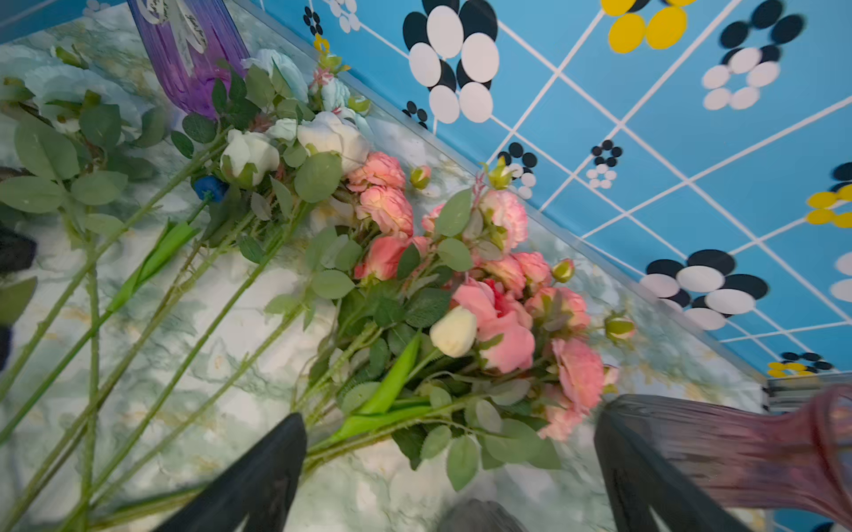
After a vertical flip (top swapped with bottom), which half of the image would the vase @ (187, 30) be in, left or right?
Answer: left
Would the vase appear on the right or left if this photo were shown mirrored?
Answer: right
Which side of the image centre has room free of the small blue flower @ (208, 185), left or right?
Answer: right
